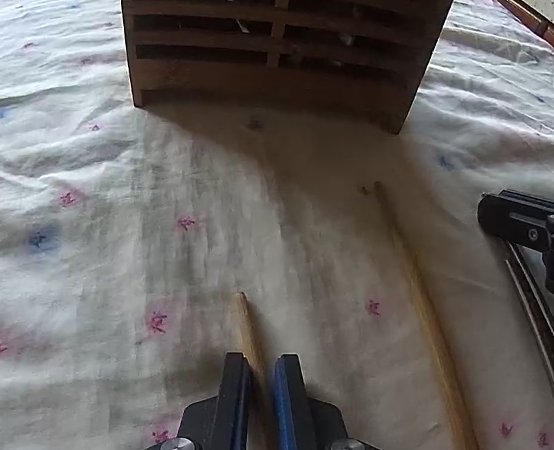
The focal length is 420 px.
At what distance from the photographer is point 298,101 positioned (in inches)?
9.11

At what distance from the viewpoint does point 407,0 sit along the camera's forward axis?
0.560 ft

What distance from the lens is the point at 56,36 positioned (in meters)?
0.261

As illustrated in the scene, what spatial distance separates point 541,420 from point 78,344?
6.98 inches

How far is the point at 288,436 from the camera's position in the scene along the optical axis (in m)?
0.084

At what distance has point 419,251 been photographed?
17.8 centimetres

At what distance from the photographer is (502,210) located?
17.9 cm

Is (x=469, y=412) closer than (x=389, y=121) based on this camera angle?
Yes

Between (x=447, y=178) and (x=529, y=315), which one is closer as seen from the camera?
(x=529, y=315)

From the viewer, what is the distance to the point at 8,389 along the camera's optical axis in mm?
114

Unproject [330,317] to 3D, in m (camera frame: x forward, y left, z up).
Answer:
(0.151, -0.020, -0.033)

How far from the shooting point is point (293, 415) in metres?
0.090

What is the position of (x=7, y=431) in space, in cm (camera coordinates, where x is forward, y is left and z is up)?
(10.5, 8.7, -6.5)

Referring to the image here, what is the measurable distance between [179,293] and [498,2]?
1.953 feet

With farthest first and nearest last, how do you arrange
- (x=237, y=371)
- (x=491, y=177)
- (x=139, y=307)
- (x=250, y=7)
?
(x=491, y=177) → (x=250, y=7) → (x=139, y=307) → (x=237, y=371)

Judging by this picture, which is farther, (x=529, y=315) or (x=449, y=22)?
(x=449, y=22)

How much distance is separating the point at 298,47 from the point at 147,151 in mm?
88

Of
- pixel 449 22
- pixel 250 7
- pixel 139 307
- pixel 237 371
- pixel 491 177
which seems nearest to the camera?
pixel 237 371

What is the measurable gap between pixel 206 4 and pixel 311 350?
0.155m

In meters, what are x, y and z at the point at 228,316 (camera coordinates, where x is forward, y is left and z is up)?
(0.145, 0.017, -0.032)

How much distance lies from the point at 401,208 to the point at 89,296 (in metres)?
0.139

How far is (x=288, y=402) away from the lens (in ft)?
0.318

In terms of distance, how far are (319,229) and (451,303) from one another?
6.3 cm
